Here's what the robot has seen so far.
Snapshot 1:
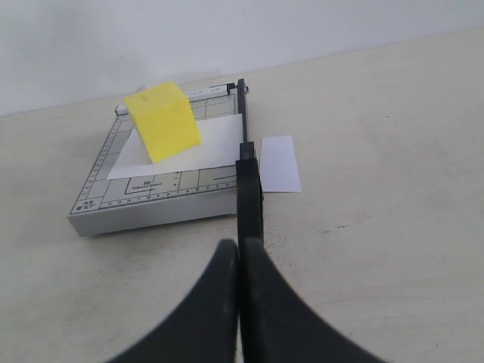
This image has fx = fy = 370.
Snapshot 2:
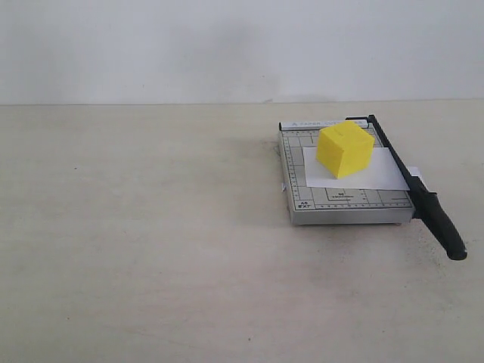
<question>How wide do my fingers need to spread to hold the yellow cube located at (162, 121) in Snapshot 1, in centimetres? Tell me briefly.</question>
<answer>6.1 centimetres wide.</answer>
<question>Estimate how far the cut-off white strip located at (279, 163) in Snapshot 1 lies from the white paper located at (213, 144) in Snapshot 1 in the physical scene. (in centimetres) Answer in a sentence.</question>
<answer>The distance is about 8.0 centimetres.</answer>
